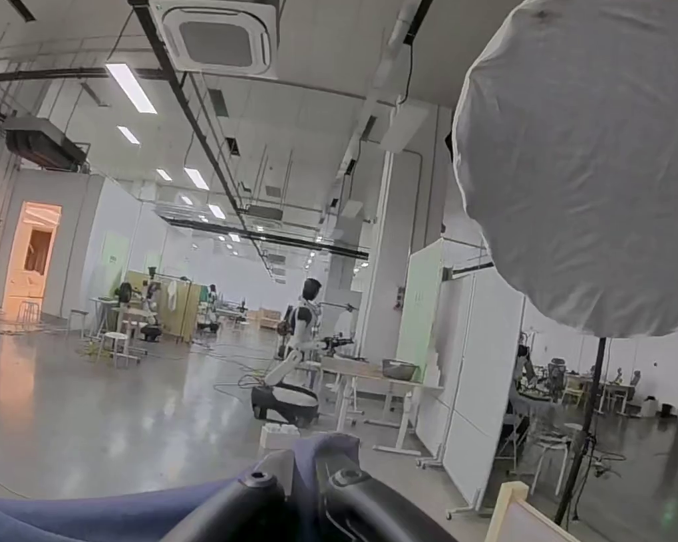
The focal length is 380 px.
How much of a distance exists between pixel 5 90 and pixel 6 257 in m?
3.17

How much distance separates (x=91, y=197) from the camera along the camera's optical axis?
5.84 meters

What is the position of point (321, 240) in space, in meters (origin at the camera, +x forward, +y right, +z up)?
(7.203, -0.339, 0.586)

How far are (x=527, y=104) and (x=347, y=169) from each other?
6546mm

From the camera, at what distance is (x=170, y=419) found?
10.218ft

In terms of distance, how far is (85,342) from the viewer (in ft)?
16.45

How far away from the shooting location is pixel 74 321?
546.4 cm

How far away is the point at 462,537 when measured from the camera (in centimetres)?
183.7

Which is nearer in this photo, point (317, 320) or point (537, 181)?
point (537, 181)

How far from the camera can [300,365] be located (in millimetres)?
3815

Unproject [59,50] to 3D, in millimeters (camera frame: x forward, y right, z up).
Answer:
(4434, -4527, 3762)

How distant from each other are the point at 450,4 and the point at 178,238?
598.3 centimetres

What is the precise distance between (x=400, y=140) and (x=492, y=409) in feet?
10.72

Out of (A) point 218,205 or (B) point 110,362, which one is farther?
(A) point 218,205

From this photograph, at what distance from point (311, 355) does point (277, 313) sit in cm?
275.1

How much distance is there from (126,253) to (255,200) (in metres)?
2.83

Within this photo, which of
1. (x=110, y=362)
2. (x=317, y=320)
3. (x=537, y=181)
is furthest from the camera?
(x=110, y=362)

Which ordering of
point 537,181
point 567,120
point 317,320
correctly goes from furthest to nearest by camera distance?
point 317,320 > point 537,181 > point 567,120

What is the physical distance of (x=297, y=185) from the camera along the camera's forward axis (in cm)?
748.8

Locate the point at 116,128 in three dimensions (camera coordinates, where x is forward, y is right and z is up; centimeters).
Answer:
(636.2, -436.8, 291.1)

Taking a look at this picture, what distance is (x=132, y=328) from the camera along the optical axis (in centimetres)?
546.1

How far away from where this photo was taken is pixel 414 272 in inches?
169.26

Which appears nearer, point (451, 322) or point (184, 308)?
point (451, 322)
